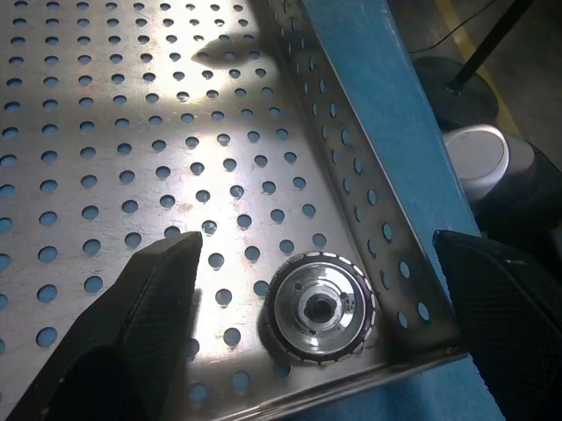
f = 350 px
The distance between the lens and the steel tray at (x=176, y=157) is 6.2 inches.
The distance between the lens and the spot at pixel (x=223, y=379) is 4.7 inches.
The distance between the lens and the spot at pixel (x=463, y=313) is 3.4 inches.
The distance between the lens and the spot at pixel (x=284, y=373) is 4.8 inches.
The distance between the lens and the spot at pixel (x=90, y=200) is 5.6 inches.
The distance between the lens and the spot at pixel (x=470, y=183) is 13.3 inches.
